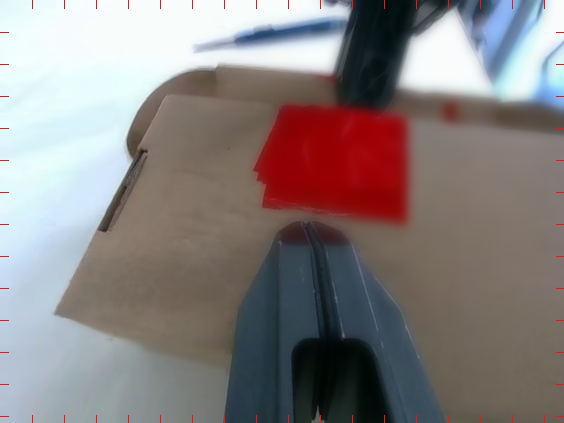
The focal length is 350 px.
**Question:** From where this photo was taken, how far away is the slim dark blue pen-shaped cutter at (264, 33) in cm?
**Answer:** It's roughly 37.1 centimetres from the lens.

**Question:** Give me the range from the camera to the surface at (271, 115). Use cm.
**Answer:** Roughly 13.6 centimetres from the viewpoint.

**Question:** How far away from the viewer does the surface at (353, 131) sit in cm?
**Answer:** Somewhere near 12.6 centimetres.

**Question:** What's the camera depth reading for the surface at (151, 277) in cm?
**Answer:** Approximately 10.3 centimetres.

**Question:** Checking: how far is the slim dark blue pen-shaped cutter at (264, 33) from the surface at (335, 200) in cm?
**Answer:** Straight line: 32.2 centimetres.

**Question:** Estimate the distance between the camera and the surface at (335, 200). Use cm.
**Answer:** The camera is 11.4 centimetres from the surface at (335, 200).

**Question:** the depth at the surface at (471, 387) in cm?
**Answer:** 8.5 centimetres.

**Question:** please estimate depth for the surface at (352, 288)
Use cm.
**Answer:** I'd say 6.6 centimetres.

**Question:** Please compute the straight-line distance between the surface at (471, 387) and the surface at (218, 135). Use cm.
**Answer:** Approximately 11.2 centimetres.

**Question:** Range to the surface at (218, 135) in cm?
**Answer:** Its depth is about 13.1 centimetres.

